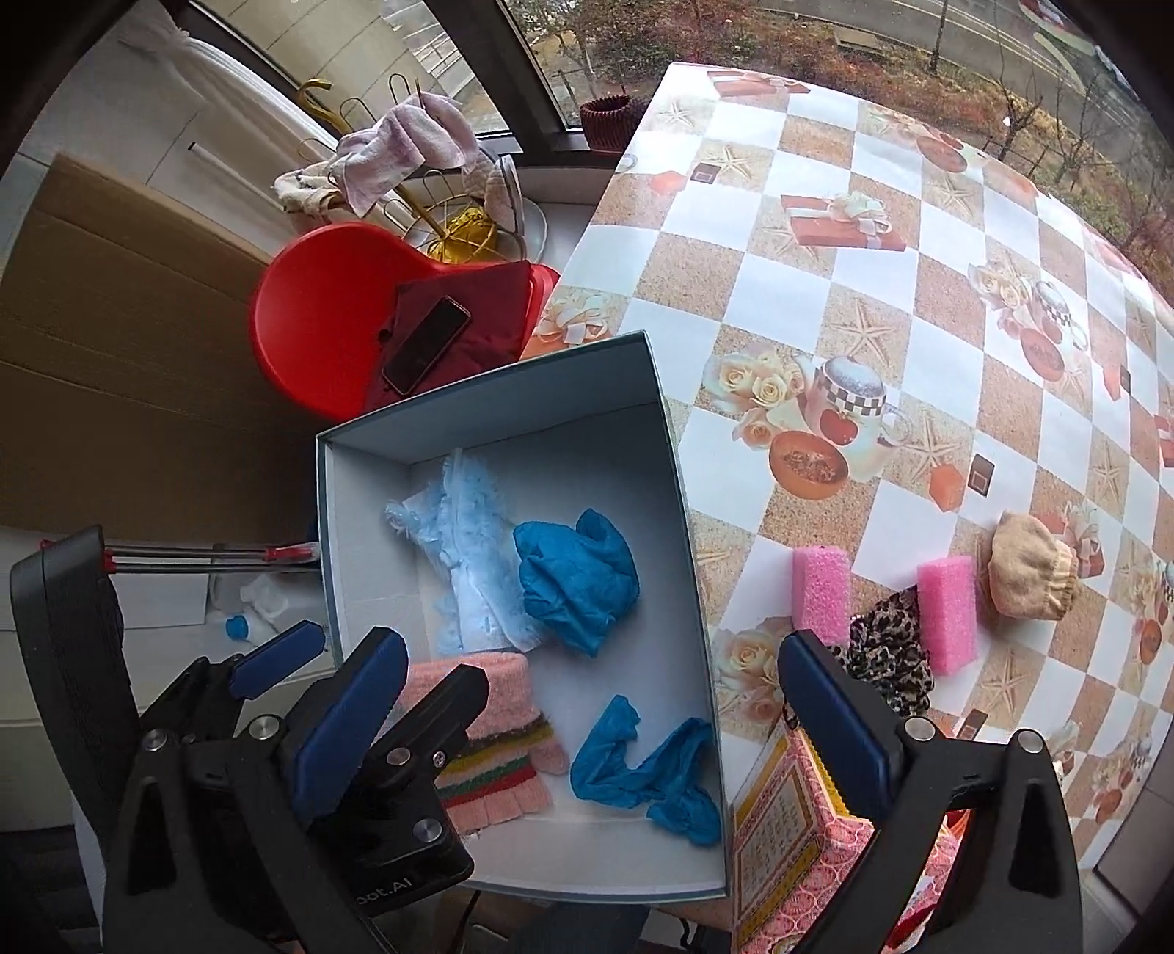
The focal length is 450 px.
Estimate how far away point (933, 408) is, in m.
0.237
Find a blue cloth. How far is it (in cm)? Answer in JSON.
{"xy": [577, 574], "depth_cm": 22.4}
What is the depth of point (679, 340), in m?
0.289
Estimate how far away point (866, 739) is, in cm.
6.5
